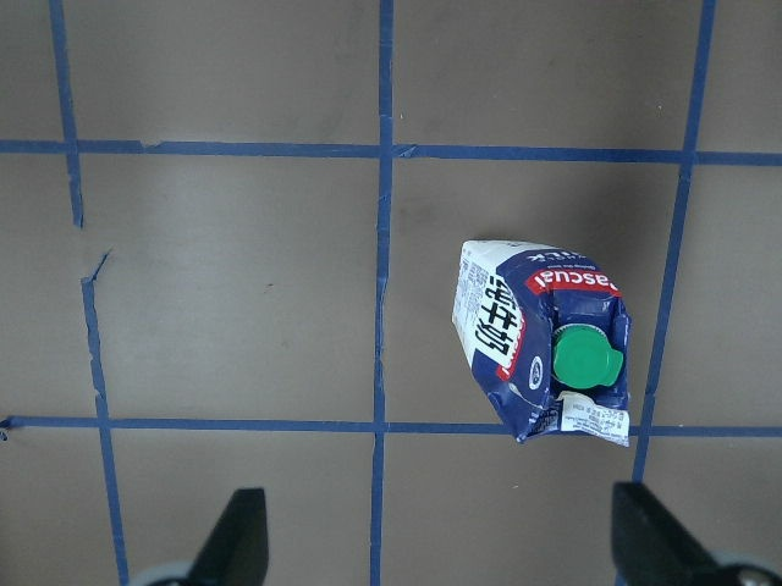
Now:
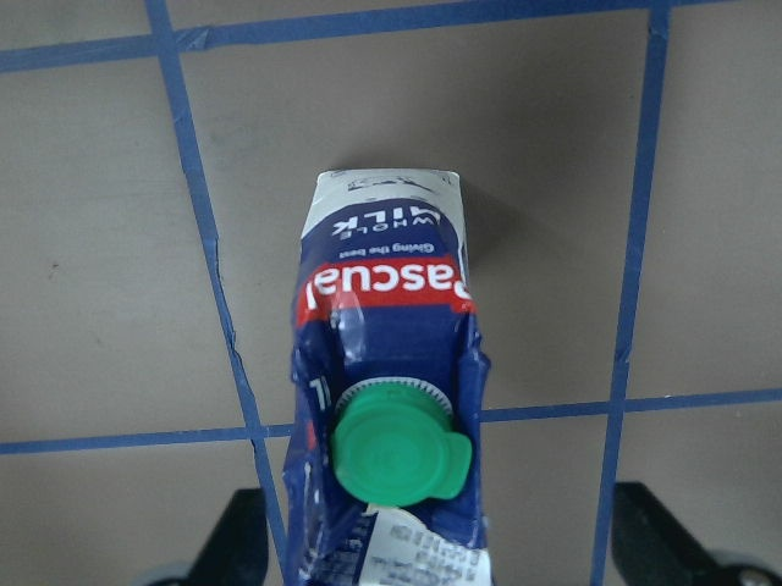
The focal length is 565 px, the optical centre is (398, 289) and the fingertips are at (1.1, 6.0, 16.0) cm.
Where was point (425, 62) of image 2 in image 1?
[543, 180]
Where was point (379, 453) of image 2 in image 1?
[577, 357]
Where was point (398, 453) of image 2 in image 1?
[586, 358]
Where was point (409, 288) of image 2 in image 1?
[588, 283]
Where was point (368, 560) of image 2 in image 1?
[564, 418]
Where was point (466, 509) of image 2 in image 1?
[616, 393]
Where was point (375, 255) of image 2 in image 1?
[567, 268]
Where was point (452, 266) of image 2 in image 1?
[606, 276]
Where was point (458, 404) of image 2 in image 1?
[613, 340]
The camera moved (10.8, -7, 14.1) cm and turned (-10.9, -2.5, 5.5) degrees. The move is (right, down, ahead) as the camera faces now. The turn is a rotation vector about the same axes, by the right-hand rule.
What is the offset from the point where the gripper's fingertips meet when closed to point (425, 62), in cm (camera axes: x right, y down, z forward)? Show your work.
Same point in image 1: (543, 180)
Lens distortion: small
With the camera's turn undone = (543, 180) rotated by (10.9, 2.5, -5.5) degrees = (562, 45)
Parallax in x = 562 - 425 = 137 px
Pixels from centre = 562 - 398 = 164 px
Depth = (focal length · move right - pixels from centre · move ahead) / parallax = (565 · 10.8 - 164 · 14.1) / 137 = (6102 - 2312.4) / 137 = 3789.6 / 137 = 27.7 cm
Right of the camera = (x - centre x) · depth / focal length = (425 - 398) · 27.7 / 565 = 1.3 cm
Down from the camera = (y - centre y) · depth / focal length = (62 - 289) · 27.7 / 565 = -11.1 cm
Offset = (right, down, depth) - fingertips = (1.3, -11.1, 27.7) - (1.1, 6.0, 16.0) = (0.2, -17.1, 11.7) cm
Is that point where the fingertips would close? no
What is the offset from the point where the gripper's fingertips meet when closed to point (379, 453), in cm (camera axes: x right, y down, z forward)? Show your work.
Same point in image 1: (577, 357)
Lens distortion: small
With the camera's turn undone = (577, 357) rotated by (10.9, 2.5, -5.5) degrees = (605, 231)
Parallax in x = 605 - 379 = 226 px
Pixels from centre = 605 - 398 = 207 px
Depth = (focal length · move right - pixels from centre · move ahead) / parallax = (565 · 10.8 - 207 · 14.1) / 226 = (6102 - 2918.7) / 226 = 3183.3 / 226 = 14.1 cm
Right of the camera = (x - centre x) · depth / focal length = (379 - 398) · 14.1 / 565 = -0.5 cm
Down from the camera = (y - centre y) · depth / focal length = (453 - 289) · 14.1 / 565 = 4.1 cm
Offset = (right, down, depth) - fingertips = (-0.5, 4.1, 14.1) - (1.1, 6.0, 16.0) = (-1.6, -1.9, -1.9) cm
Is that point where the fingertips would close? no
